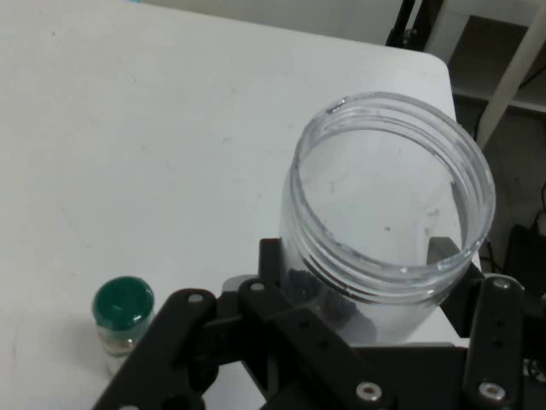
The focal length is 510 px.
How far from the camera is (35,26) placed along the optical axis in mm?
639

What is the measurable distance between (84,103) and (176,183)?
0.151 m

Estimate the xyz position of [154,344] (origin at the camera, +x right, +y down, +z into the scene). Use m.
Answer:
(-0.027, 0.032, 0.117)

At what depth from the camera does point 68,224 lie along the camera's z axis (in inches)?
18.60

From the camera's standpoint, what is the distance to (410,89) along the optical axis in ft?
2.127

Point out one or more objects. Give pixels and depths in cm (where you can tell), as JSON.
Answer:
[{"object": "small green-capped bottle", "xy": [123, 314], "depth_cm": 31.8}, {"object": "jar", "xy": [389, 192]}]

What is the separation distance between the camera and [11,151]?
20.32 inches

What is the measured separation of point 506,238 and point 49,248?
105.2 centimetres

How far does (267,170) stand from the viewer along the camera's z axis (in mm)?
539

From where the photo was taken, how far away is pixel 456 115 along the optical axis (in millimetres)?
1402

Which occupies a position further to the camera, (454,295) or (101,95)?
(101,95)

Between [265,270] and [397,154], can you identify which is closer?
[265,270]

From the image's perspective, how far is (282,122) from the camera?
0.586 m

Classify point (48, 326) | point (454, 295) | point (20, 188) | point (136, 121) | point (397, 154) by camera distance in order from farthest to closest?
point (136, 121) > point (20, 188) > point (48, 326) > point (397, 154) > point (454, 295)

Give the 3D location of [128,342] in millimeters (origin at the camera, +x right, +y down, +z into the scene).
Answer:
(-92, 88, 330)

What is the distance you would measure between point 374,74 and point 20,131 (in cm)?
41.7

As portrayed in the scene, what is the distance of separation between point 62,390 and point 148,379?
32.5cm

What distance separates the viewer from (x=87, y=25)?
65.2cm
